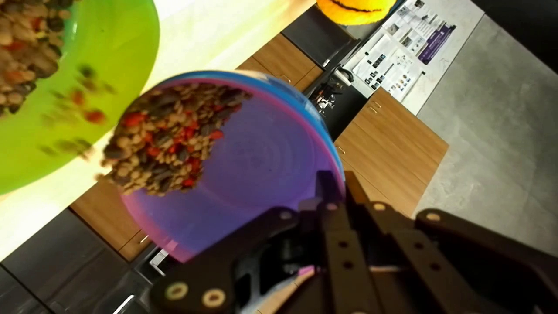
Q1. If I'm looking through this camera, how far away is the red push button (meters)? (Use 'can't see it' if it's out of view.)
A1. can't see it

